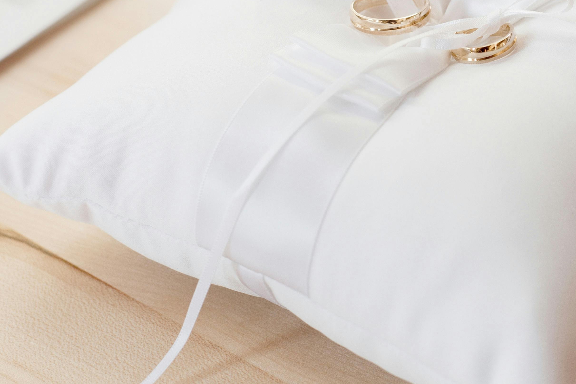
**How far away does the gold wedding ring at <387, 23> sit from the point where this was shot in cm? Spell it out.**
thirty-five centimetres

